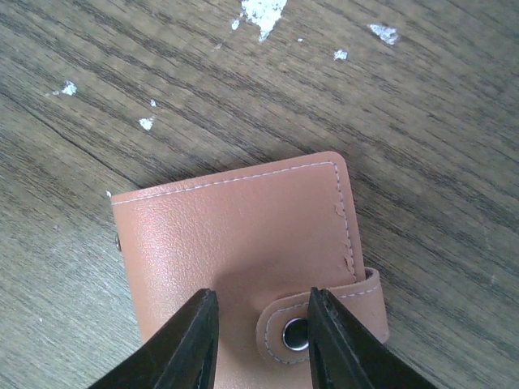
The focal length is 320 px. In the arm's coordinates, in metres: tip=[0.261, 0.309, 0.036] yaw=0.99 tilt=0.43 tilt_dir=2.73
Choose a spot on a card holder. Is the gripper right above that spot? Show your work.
Card holder: at (260, 234)
Spot straight below the gripper: (263, 308)
Offset right in the picture ≈ 0.000 m
Offset up in the picture ≈ 0.022 m
Picture right, in the arm's axes = (cos(yaw), sin(yaw)) = (cos(0.99), sin(0.99)) = (0.549, 0.836)
Picture up, in the arm's axes = (-sin(yaw), cos(yaw)) = (-0.836, 0.549)
Move = offset right × picture right + offset up × picture up = 0.000 × (0.549, 0.836) + 0.022 × (-0.836, 0.549) = (-0.018, 0.012) m
Target = tip + move = (0.261, 0.309) + (-0.018, 0.012) = (0.243, 0.321) m
Length of the move = √((-0.018)² + 0.012²) = 0.022 m
Lined up (within 0.02 m)? 0.022 ≥ 0.02, so no
